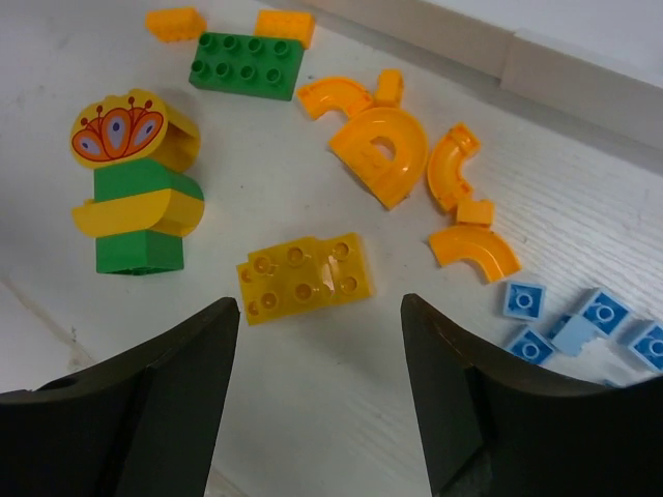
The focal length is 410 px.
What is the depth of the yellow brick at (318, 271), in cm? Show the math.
True span ~ 6.0 cm
Endpoints: (240, 290), (365, 261)
Span in pixels = sqrt((365 - 240)**2 + (290 - 261)**2) = 128 px
Distance = focal length * true span / span in pixels = 410 * 6.0 / 128 = 19.2 cm
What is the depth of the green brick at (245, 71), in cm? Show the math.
True span ~ 3.2 cm
Endpoints: (242, 94), (250, 35)
Span in pixels = sqrt((250 - 242)**2 + (94 - 35)**2) = 60 px
Distance = focal length * true span / span in pixels = 410 * 3.2 / 60 = 21.9 cm
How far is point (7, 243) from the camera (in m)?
0.271
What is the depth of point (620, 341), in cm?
17.3
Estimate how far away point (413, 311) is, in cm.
12.6
